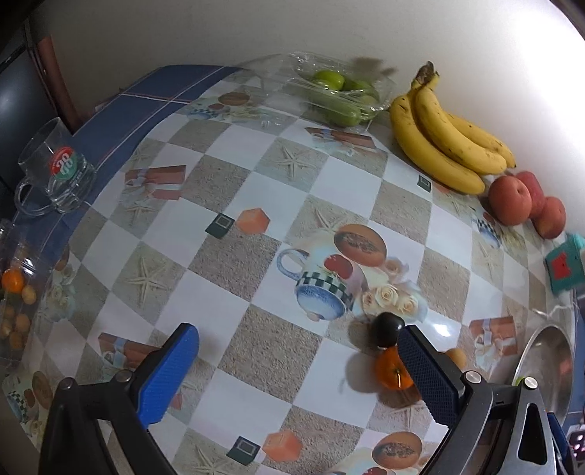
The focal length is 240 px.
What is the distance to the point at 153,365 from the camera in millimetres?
69

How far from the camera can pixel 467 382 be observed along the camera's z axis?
0.06 metres

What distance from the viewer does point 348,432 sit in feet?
0.47

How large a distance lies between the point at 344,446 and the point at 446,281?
18.5cm

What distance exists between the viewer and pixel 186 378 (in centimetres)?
15.6

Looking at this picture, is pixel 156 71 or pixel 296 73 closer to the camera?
pixel 296 73

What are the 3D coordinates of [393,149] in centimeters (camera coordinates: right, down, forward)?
(13.7, -12.3, 29.2)

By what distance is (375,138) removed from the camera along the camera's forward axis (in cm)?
30.1

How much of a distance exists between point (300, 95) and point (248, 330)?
0.990ft

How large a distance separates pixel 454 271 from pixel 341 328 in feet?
0.46

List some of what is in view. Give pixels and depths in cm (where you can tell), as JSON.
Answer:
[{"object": "glass mug", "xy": [55, 172]}, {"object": "orange", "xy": [391, 369], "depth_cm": 14.6}, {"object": "plum", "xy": [386, 328], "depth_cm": 16.6}]

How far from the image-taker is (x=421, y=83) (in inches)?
9.51

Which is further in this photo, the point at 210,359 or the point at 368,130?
the point at 368,130

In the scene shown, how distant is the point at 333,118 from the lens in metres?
0.29

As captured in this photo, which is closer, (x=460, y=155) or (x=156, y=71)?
(x=460, y=155)

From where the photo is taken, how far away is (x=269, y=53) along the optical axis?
1.162 feet

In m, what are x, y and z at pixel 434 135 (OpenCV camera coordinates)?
(0.176, -0.132, 0.242)

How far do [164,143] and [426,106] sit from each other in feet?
1.12
